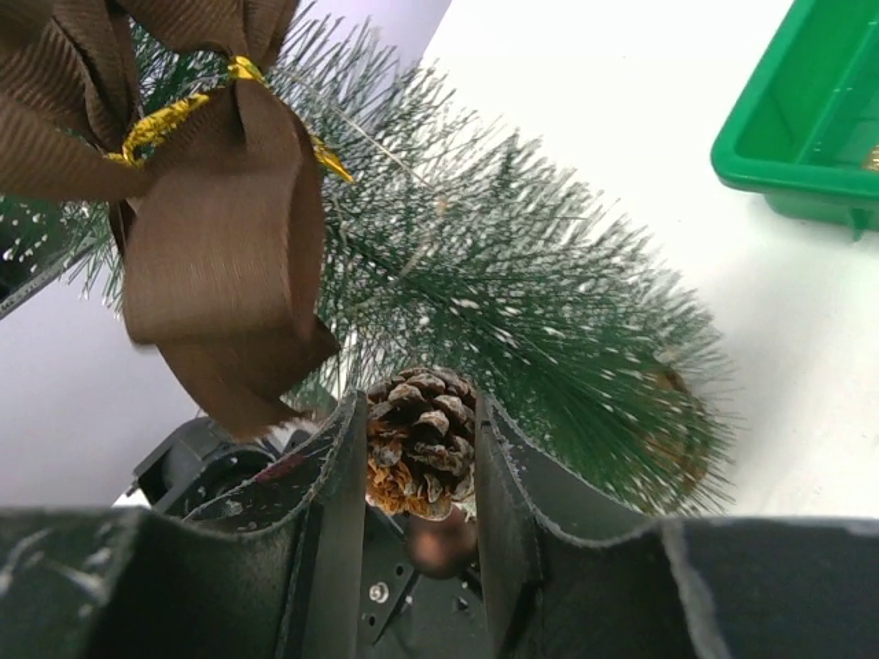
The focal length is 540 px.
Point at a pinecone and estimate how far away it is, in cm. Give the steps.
Pixel: (422, 411)
Edge pixels: (421, 367), (421, 516)
Size in the image = 516 - 367 = 149 px
Real size ≈ 4.1 cm
Depth = focal length * real size / size in the image = 540 * 4.1 / 149 = 14.9 cm
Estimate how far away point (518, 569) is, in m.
0.06
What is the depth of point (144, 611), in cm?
3.1
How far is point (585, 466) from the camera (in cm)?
20.7
